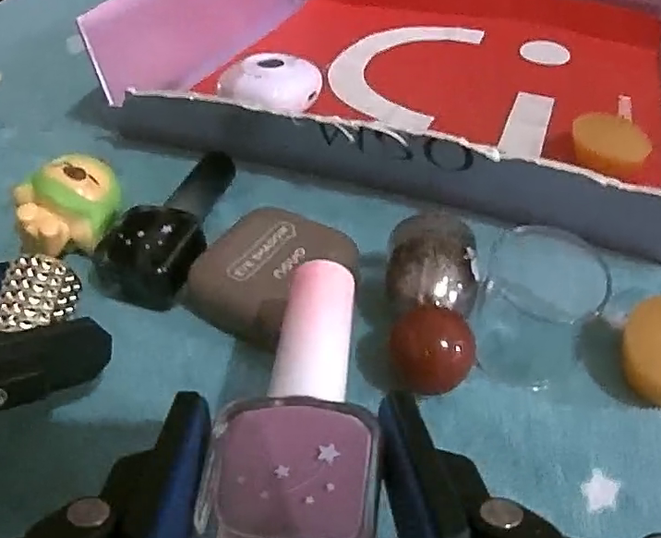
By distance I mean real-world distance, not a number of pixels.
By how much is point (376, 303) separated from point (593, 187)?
8.5 cm

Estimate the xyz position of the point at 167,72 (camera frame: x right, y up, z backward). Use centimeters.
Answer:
(-9.2, 11.2, -30.0)

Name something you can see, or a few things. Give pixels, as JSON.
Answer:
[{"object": "square lilac glass nail-polish bottle", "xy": [291, 482]}]

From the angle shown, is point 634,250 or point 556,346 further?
point 634,250

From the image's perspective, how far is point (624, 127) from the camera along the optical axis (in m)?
0.229

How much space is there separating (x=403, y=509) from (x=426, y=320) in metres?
0.074

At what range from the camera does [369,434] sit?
108mm

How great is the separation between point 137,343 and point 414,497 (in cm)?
13.0

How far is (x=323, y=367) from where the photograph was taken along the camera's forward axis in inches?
4.90

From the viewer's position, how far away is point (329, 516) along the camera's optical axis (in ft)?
0.316

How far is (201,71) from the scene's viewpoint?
319mm

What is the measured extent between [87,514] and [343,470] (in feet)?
0.161

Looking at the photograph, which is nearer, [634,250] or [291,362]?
[291,362]

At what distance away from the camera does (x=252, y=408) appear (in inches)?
4.43

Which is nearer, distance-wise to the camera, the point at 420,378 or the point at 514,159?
the point at 420,378

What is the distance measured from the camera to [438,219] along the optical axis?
0.181 meters

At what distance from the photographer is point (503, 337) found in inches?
6.40

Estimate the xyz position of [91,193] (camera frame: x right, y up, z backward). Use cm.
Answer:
(-9.4, 3.0, -20.8)
